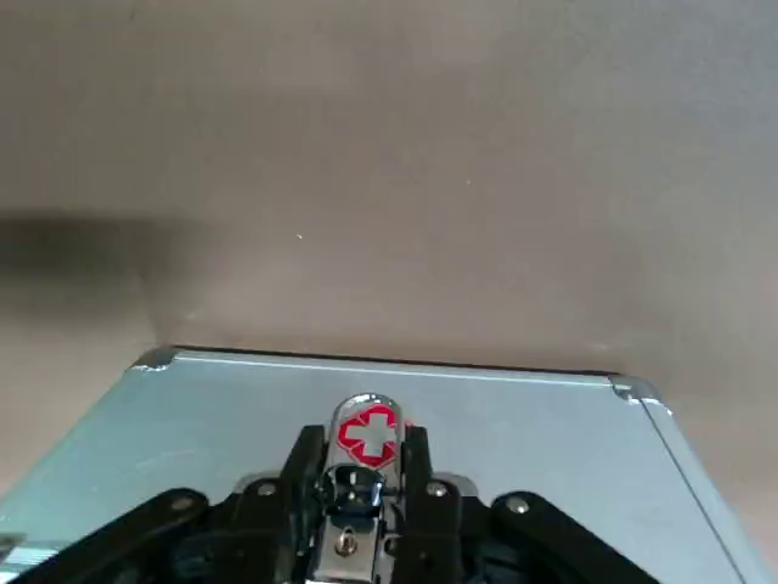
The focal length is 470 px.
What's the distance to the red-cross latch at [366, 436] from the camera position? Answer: 15.5 cm.
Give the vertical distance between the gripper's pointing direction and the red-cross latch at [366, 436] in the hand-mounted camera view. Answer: Up by 0.6 cm.
